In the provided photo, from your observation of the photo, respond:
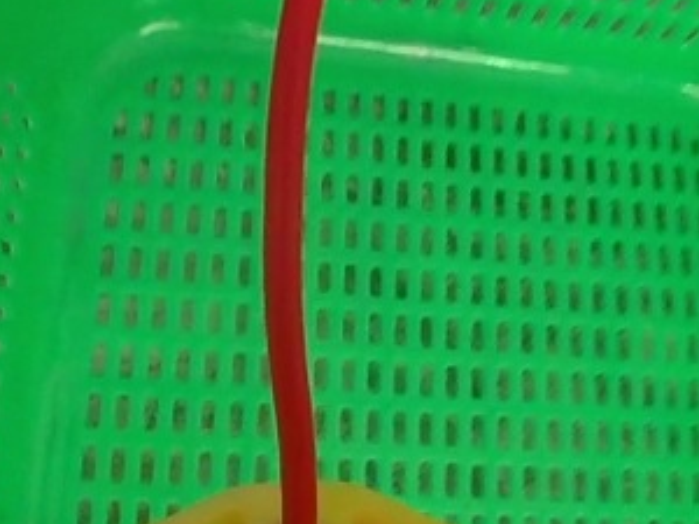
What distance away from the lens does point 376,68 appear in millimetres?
239

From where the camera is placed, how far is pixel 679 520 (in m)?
0.240

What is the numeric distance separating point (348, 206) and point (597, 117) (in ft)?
0.250

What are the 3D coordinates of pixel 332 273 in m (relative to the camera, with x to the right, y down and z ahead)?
(-0.005, 0.003, 0.228)

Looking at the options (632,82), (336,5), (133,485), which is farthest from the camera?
(632,82)

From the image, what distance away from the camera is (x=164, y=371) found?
0.213 m

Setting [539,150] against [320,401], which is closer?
[320,401]

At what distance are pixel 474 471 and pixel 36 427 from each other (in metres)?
0.105

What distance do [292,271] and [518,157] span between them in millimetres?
189

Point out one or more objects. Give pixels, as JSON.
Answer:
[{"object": "red cable", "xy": [290, 103]}]

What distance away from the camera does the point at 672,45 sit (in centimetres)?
24.6

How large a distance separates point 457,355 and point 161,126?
9.3 centimetres

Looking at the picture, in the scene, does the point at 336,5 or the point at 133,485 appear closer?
the point at 133,485

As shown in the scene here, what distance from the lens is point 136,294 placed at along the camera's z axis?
21.4cm

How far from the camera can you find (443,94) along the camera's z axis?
0.243 m

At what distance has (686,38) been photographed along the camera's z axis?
24.4 cm

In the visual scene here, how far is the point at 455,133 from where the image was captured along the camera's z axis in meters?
0.243

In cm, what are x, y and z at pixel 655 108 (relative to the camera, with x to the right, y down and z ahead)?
(8.5, -4.3, 25.7)
